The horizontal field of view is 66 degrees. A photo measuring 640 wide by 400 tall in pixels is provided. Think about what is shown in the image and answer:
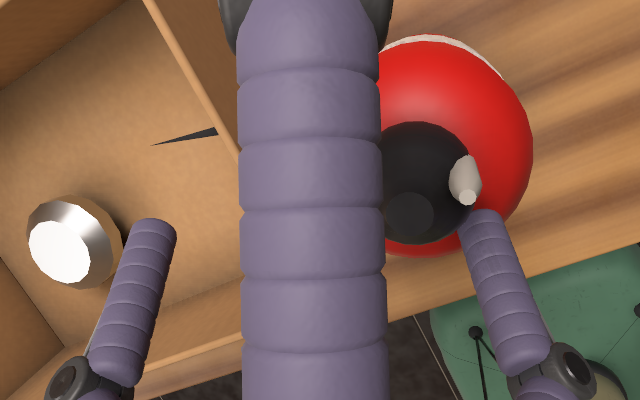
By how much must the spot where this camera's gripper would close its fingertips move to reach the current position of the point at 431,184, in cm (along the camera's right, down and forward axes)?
(3.0, 0.9, -0.6)

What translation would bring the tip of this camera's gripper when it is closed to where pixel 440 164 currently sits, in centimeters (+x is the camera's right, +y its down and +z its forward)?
(3.3, 0.3, -0.3)

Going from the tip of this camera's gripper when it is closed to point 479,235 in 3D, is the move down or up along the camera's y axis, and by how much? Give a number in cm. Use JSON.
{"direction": "down", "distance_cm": 2.3}

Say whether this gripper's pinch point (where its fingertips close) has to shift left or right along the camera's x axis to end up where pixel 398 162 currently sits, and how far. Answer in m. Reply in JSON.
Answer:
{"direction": "right", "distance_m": 0.022}

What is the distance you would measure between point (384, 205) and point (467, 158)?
27 millimetres

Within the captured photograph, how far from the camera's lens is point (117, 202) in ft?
1.183

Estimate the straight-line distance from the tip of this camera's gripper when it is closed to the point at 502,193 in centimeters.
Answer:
6.5

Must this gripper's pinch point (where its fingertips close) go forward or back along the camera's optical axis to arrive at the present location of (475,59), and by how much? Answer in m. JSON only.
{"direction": "forward", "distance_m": 0.023}

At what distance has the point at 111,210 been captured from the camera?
364 mm

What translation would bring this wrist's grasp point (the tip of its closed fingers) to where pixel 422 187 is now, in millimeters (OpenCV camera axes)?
(27, 10, -8)

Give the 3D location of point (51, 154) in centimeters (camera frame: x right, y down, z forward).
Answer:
(-19.6, -3.3, 35.9)

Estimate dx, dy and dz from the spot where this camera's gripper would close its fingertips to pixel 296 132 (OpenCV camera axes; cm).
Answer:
(-0.1, 0.7, -9.1)

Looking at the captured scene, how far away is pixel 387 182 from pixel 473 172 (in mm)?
22

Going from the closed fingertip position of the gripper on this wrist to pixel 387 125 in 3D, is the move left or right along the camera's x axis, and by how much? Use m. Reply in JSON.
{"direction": "right", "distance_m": 0.022}

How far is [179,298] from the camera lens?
1.243 ft

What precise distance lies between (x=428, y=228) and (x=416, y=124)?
0.033 meters

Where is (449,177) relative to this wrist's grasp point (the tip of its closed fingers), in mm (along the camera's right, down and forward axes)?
(35, 7, -4)

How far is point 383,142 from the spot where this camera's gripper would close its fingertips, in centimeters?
2.0

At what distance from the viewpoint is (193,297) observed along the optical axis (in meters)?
0.368

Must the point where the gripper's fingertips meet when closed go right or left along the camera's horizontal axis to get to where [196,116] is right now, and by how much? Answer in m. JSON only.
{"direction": "left", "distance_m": 0.080}
